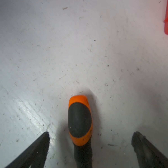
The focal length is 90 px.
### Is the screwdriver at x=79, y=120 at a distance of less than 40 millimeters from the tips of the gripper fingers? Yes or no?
Yes

